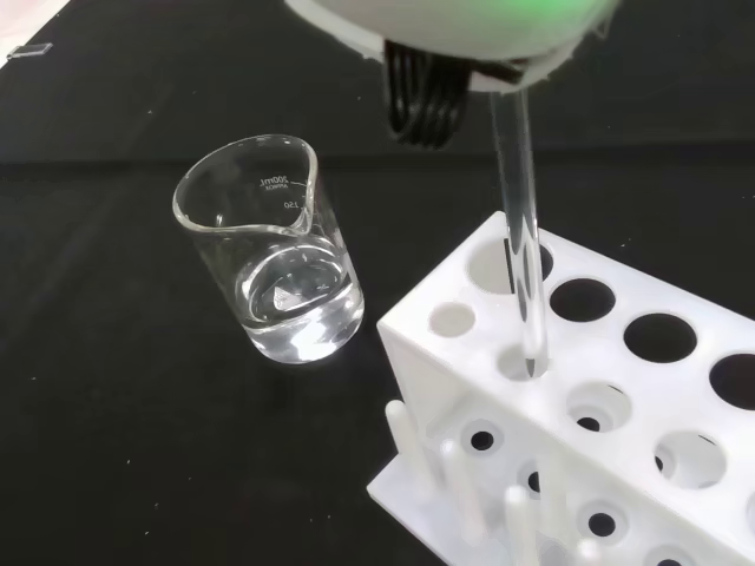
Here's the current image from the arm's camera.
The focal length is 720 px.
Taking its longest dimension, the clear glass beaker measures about 114 millimetres.
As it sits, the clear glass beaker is 99 millimetres tall.
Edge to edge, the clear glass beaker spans 61 millimetres.
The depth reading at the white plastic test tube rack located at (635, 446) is 205 millimetres.
